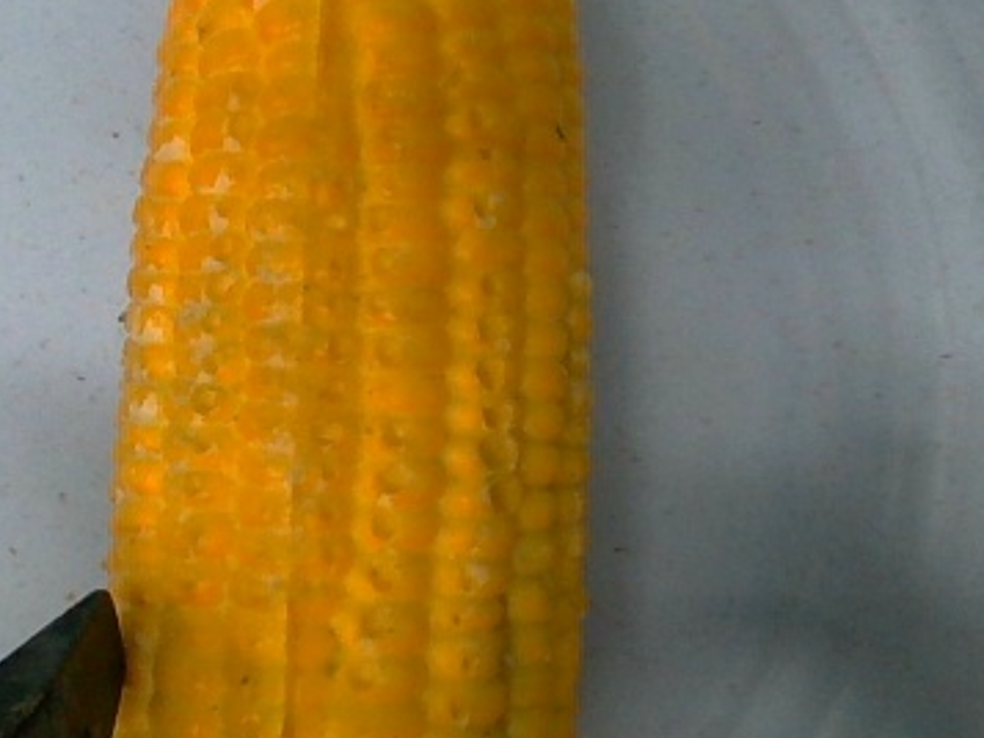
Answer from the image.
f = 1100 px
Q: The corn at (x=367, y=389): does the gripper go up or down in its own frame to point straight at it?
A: Up
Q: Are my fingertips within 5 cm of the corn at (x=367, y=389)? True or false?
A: True
